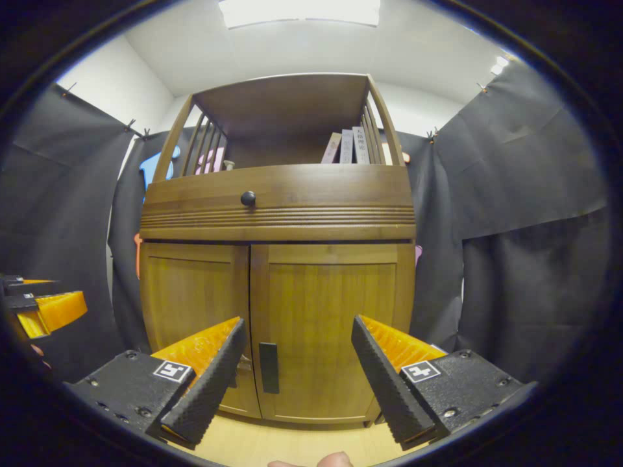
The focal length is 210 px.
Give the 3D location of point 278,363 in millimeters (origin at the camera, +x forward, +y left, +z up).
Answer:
(298, 54, -260)

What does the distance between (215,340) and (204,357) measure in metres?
0.022

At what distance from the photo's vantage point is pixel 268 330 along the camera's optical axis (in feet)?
1.013

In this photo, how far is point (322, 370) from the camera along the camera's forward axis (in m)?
0.290

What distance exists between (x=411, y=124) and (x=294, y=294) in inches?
60.59

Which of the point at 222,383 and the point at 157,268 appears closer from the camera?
the point at 222,383

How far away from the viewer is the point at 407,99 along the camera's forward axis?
1.280 metres

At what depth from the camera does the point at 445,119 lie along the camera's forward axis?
3.946ft

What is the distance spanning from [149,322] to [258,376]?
10.92 inches

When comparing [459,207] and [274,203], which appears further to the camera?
[459,207]

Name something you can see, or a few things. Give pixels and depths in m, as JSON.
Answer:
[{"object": "round black knob", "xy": [247, 198], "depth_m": 0.319}]

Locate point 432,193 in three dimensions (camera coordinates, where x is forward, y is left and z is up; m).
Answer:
(0.995, -0.669, 0.251)

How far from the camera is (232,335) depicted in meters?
0.111

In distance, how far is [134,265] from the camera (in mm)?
702

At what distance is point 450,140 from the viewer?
86.9cm

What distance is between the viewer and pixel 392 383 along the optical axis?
62 mm

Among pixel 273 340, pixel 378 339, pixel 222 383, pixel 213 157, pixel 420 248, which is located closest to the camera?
pixel 222 383

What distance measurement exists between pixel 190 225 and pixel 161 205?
10.6cm
